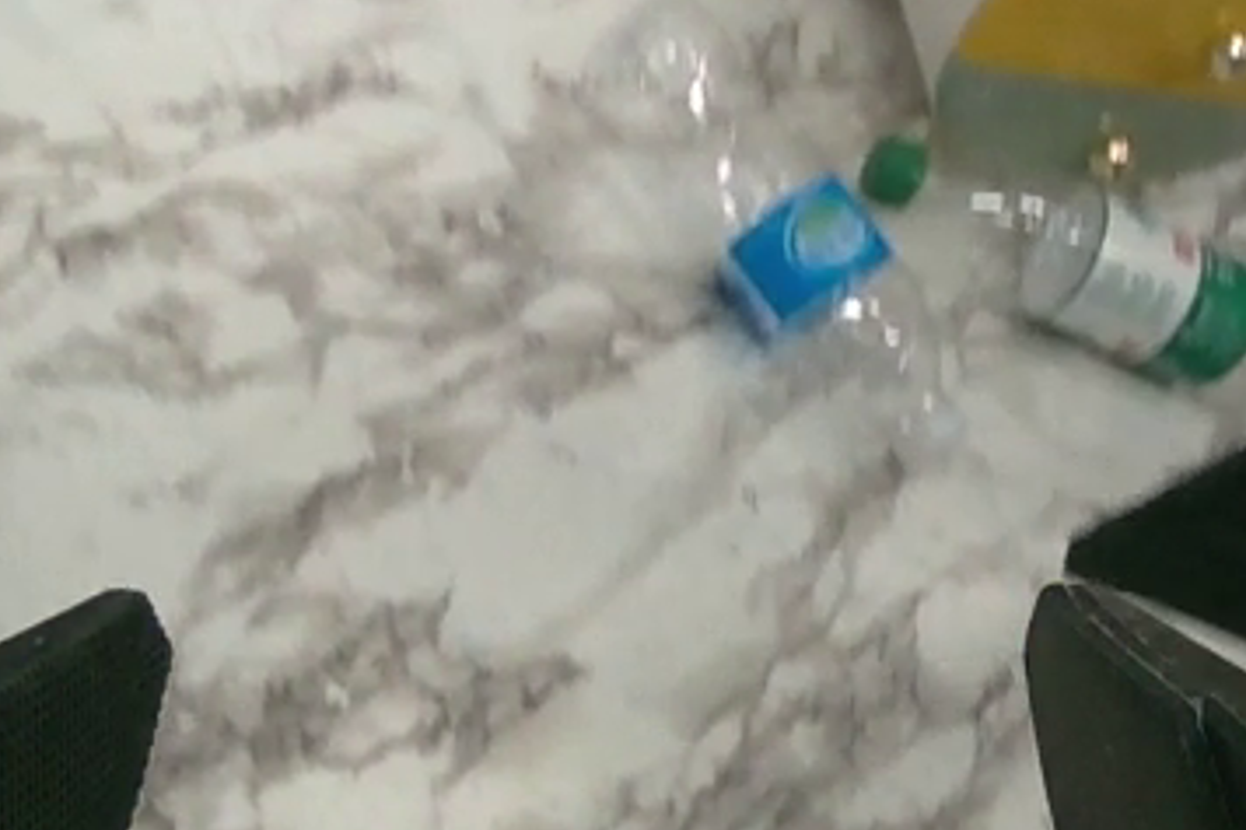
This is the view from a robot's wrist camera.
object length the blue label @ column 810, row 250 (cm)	6
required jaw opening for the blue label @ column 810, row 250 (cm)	5
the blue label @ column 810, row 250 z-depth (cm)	60
